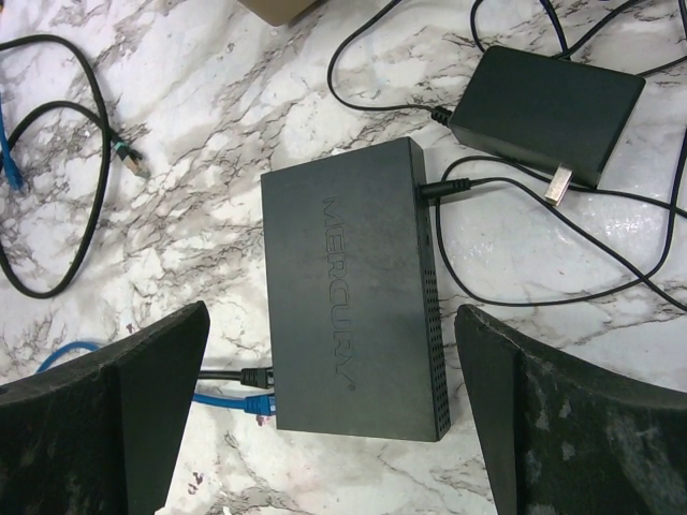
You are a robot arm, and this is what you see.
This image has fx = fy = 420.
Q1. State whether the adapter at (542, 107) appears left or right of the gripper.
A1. Right.

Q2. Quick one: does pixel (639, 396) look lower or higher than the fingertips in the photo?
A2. Lower.

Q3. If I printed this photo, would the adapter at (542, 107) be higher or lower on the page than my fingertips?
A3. Higher.

